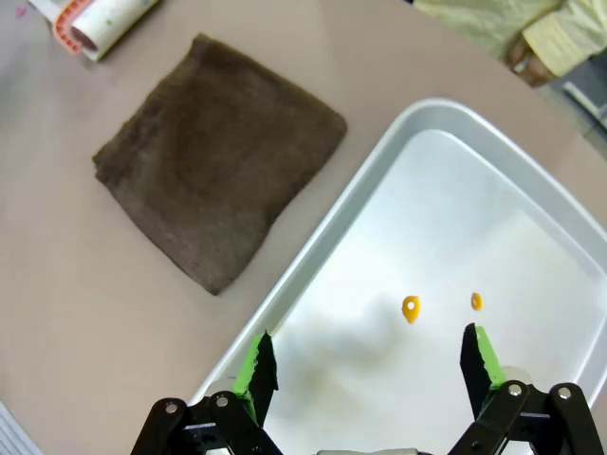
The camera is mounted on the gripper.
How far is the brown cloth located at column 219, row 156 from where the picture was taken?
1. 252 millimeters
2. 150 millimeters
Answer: 1.
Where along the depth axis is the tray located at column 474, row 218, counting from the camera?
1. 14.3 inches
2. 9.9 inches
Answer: 2.
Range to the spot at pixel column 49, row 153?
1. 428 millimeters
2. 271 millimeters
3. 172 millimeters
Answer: 2.
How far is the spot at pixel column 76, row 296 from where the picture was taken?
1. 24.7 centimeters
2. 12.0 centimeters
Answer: 1.
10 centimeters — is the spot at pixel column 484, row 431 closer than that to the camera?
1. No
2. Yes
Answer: 2.
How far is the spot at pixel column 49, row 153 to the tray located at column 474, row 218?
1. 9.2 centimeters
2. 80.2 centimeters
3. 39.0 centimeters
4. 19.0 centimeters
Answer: 3.
